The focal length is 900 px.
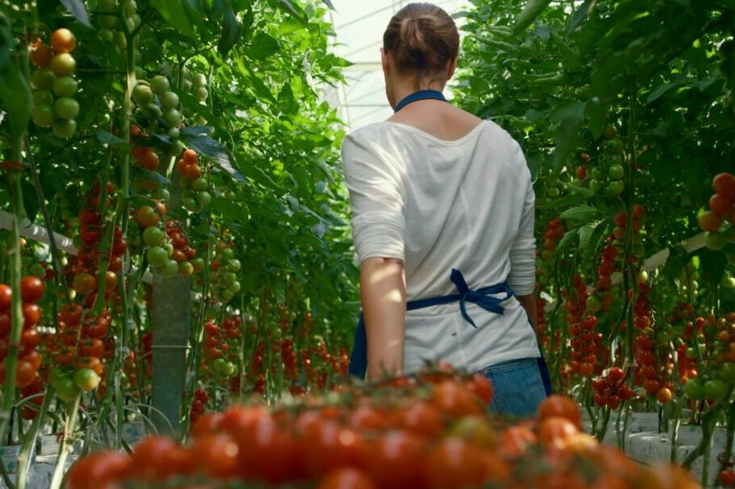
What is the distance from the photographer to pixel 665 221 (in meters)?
2.54

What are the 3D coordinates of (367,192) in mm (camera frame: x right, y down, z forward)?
(1, -87, 1524)

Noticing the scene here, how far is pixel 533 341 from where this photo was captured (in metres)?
1.57

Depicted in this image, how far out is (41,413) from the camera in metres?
1.52

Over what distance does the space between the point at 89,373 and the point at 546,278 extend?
2887 mm

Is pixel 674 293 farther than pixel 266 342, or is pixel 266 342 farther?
pixel 266 342

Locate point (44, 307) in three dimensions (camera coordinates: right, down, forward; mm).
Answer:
(-1773, 345, 4916)

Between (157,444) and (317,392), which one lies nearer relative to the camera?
(157,444)

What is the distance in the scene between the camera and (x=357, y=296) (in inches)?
298

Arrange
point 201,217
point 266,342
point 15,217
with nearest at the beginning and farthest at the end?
1. point 15,217
2. point 201,217
3. point 266,342

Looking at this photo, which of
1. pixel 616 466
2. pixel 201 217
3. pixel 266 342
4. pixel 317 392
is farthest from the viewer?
pixel 266 342

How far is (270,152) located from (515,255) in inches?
73.6

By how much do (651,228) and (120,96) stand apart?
173 cm

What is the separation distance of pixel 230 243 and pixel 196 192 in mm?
1547

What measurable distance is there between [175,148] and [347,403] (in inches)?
44.6

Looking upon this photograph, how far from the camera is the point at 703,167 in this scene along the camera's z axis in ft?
6.26

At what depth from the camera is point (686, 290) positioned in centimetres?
338

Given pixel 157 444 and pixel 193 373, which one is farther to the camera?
pixel 193 373

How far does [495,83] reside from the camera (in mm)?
3194

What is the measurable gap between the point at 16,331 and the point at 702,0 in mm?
1096

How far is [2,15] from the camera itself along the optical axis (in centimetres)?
125

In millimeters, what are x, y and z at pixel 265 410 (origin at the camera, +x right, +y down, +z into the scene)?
(-90, 146, 794)

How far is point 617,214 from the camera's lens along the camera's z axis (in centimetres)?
221
